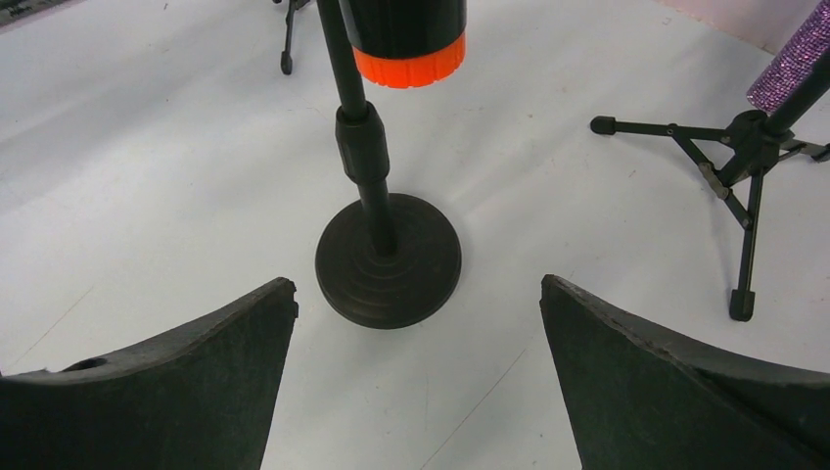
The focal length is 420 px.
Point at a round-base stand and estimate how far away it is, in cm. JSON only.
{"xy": [385, 291], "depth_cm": 30.1}
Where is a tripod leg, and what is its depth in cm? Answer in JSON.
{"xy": [742, 303], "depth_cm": 28.3}
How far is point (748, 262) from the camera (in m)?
0.287
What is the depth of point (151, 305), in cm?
31.4
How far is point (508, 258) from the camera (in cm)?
32.3
